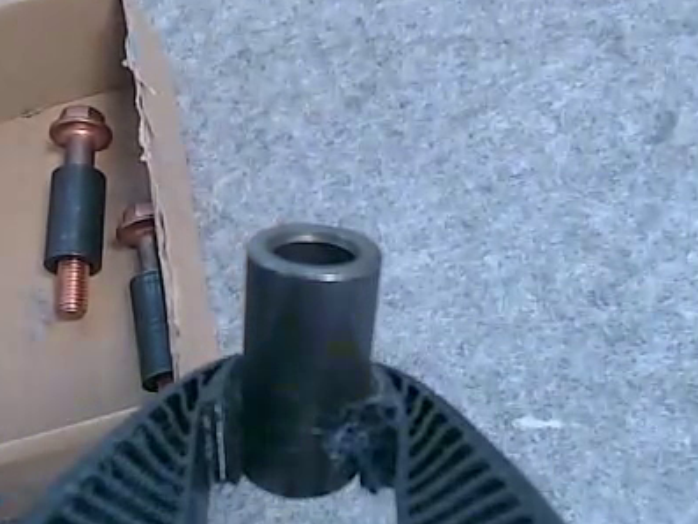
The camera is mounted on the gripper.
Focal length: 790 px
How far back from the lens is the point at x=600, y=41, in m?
0.269 m
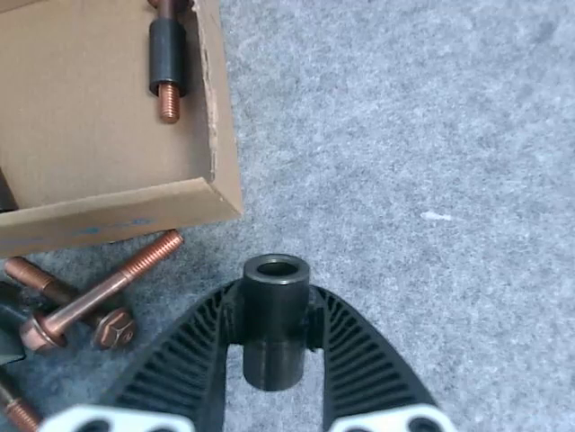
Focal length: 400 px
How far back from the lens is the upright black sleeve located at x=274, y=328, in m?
0.112 m
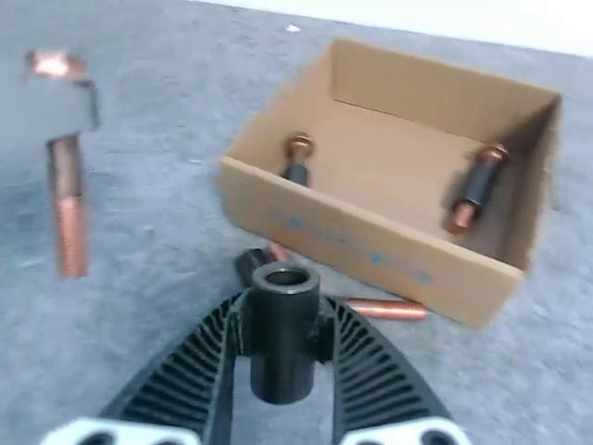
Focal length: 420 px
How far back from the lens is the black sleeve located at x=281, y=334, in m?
0.110 m
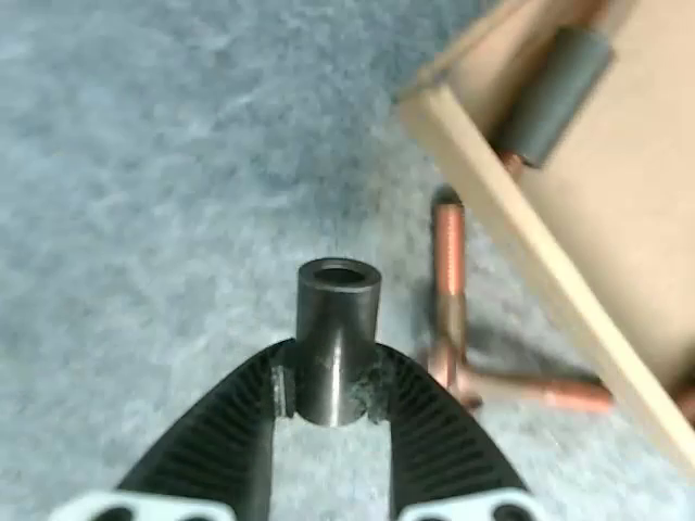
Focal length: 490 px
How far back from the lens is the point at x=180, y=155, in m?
0.144 m
